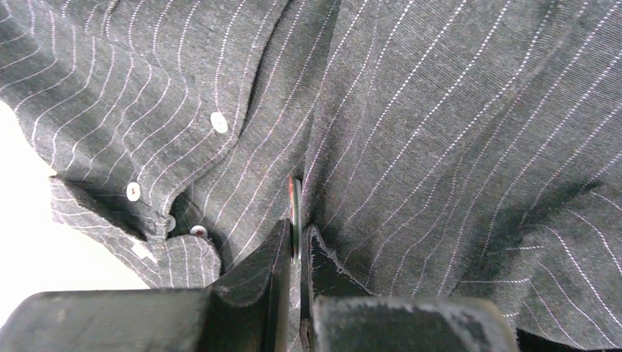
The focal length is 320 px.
How far away from the viewer does the brooch at (293,198) sit?
a) 0.15m
b) 0.08m
c) 0.05m
d) 0.03m
Answer:
a
what depth is the garment at (454,132) at
a) 0.02m
b) 0.03m
c) 0.06m
d) 0.11m
Answer:
d
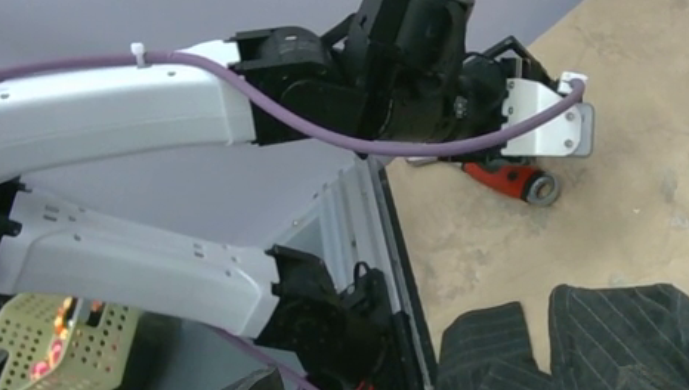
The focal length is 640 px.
How far away from the viewer does pixel (141,263) sit?
a) 0.26m
b) 0.14m
c) 0.93m
d) 0.50m
Answer:
d
what depth is pixel (524,362) at
a) 0.50m
b) 4.61m
c) 2.20m
d) 1.05m
Answer:
a
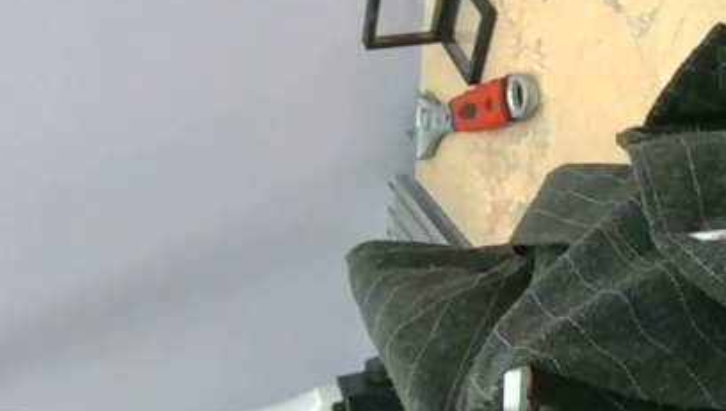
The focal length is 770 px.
How far away from the viewer does pixel (703,159) sit?
a) 0.63m
b) 0.18m
c) 0.34m
d) 0.10m
Answer:
b
what depth is pixel (9,378) at
a) 3.84m
b) 0.83m
c) 1.38m
d) 2.30m
Answer:
b
